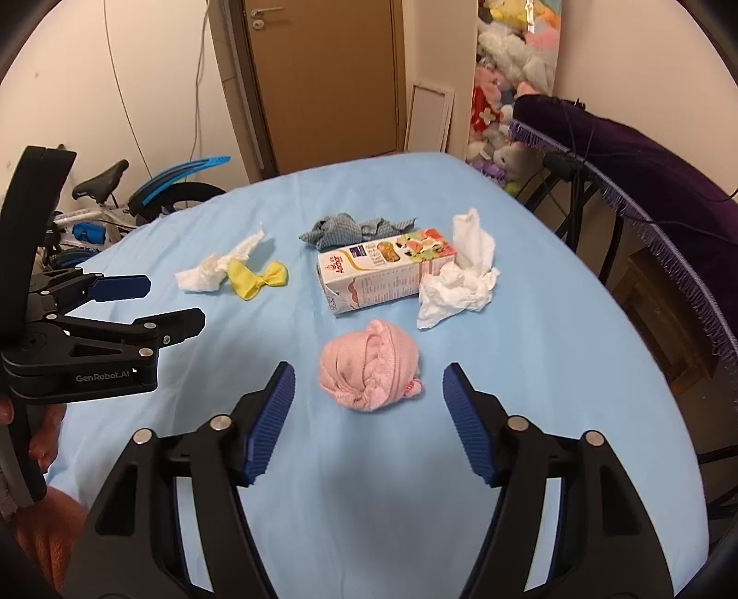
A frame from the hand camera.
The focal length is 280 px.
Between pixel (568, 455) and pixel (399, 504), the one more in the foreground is pixel (568, 455).
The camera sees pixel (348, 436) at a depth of 190 millimeters.
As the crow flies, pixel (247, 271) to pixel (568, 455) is 311 millimeters.
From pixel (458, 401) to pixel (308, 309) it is 193 millimeters.
